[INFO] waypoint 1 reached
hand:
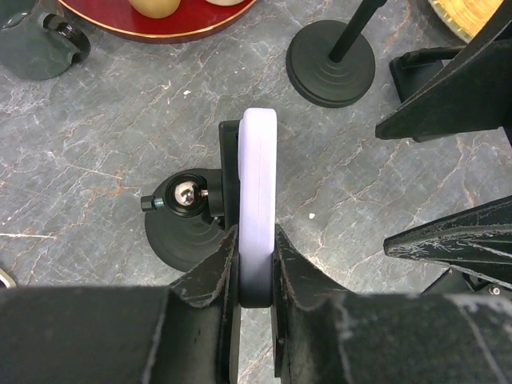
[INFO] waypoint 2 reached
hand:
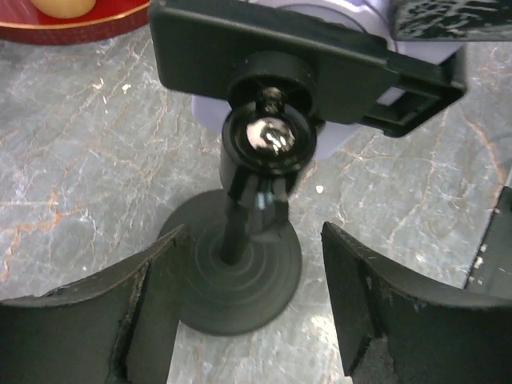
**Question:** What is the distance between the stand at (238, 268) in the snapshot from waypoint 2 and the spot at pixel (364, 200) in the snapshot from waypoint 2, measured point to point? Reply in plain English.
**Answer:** Roughly 5.2 inches.

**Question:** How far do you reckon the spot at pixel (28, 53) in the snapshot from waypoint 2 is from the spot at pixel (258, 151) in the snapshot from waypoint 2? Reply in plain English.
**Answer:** Straight line: 12.6 inches.

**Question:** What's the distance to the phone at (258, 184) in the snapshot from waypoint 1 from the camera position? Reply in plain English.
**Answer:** 4.5 inches, roughly.

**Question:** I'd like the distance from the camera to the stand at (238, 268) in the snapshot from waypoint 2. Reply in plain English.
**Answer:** The depth is 9.2 inches.

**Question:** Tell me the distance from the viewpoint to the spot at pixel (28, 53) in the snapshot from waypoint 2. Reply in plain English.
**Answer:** Approximately 11.4 inches.

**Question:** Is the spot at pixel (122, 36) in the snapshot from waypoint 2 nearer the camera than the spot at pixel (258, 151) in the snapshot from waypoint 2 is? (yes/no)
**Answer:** No.

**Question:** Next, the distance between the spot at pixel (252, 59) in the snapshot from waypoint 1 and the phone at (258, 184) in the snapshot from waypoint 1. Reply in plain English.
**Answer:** Roughly 12.3 inches in a straight line.

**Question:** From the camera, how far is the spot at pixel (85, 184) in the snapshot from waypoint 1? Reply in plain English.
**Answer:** 13.1 inches from the camera.

